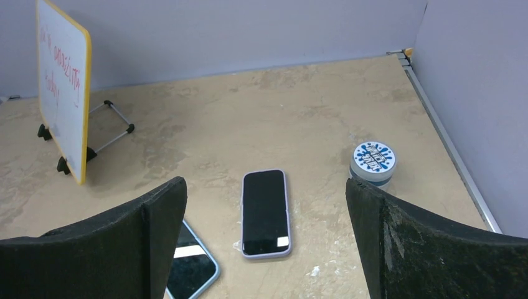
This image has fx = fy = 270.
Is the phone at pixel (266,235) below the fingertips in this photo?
yep
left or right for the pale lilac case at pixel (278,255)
right
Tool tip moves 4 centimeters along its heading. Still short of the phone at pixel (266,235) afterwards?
yep
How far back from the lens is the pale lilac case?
38.7 centimeters
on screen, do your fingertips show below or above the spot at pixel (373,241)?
above
